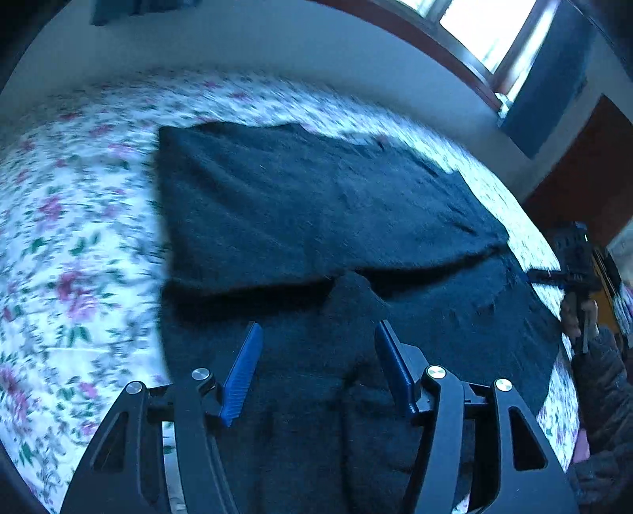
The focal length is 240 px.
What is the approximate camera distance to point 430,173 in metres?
0.376

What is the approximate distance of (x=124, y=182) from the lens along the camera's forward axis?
16.2cm

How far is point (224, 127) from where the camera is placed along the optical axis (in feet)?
0.813

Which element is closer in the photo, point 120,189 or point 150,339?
point 150,339

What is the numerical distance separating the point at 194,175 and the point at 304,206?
0.103m

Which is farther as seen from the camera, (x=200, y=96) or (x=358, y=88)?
(x=358, y=88)

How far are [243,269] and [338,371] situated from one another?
0.273ft

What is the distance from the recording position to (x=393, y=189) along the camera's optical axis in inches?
11.23

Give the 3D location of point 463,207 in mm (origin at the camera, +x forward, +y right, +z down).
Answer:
(329, 236, -90)

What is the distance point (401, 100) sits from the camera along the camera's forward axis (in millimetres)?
646

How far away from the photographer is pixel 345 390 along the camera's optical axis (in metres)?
0.123

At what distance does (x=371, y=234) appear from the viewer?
0.682ft

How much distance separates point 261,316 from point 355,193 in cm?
16.9

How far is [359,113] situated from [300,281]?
1.642 ft

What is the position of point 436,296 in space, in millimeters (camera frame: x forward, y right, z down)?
(200, 110, 29)

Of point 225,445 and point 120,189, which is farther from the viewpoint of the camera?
point 120,189

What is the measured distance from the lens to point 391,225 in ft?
0.747

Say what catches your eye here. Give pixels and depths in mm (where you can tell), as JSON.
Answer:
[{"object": "window", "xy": [486, 32]}, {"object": "pale wall", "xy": [277, 51]}, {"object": "dark fuzzy garment", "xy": [300, 205], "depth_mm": 205}, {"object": "floral bedsheet", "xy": [67, 237]}]
